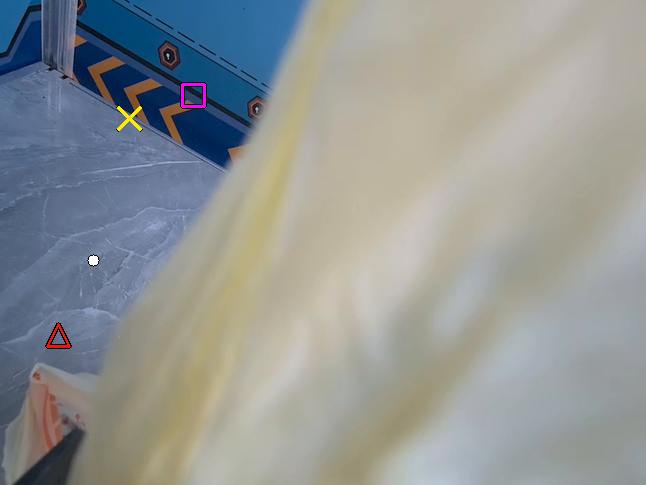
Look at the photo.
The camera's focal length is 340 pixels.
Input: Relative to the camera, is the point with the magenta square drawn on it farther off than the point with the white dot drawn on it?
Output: yes
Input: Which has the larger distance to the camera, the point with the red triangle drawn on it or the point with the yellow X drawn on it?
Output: the point with the yellow X drawn on it
